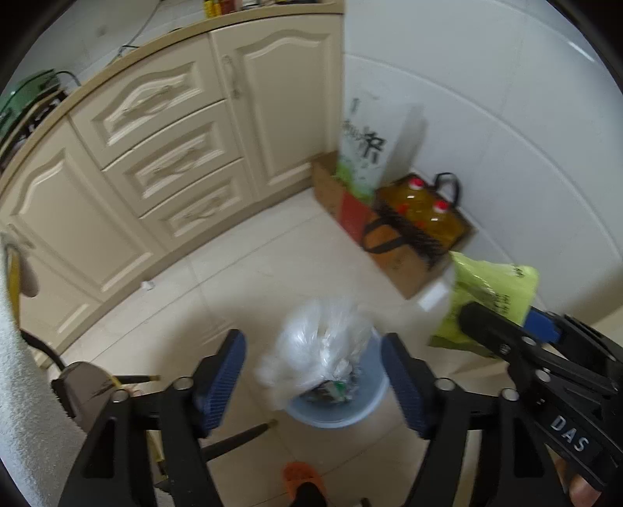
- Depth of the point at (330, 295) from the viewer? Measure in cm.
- about 78.4 centimeters
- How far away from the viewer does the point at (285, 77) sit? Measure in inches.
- about 20.5 inches
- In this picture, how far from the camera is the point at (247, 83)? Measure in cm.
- about 48.5 centimeters
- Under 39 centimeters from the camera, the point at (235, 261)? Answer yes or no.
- no
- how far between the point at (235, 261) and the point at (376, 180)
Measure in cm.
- about 55.8 centimeters
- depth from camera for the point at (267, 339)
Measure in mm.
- about 721 millimeters
